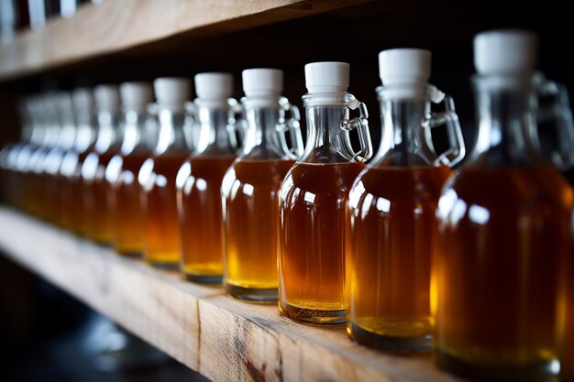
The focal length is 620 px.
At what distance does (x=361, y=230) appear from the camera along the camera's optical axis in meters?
0.44

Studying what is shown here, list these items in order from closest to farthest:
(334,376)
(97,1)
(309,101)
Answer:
(334,376) < (309,101) < (97,1)

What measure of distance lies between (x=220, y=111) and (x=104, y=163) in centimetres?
31

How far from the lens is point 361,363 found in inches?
16.1

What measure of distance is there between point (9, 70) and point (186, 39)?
0.63 m

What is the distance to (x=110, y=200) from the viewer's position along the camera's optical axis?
854 mm

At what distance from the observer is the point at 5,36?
1176mm

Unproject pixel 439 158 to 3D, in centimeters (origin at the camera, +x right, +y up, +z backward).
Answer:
(11, 2, -45)

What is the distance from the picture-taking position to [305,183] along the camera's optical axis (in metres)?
0.50

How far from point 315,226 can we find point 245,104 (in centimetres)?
16

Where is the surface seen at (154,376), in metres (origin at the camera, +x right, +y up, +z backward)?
(-0.24, -0.34, -1.13)

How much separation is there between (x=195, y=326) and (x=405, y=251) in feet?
0.82

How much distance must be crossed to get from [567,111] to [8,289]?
56.8 inches

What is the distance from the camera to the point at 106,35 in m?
0.77

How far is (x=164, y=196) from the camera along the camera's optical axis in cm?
73

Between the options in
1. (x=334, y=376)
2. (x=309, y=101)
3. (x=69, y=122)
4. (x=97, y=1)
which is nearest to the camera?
(x=334, y=376)

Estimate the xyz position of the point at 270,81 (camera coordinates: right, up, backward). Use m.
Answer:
(-0.01, 0.10, -0.56)

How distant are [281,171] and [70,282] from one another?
46cm

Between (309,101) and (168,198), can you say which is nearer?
(309,101)

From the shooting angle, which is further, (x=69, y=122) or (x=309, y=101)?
(x=69, y=122)

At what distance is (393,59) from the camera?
0.42 metres

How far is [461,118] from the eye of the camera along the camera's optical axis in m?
0.77
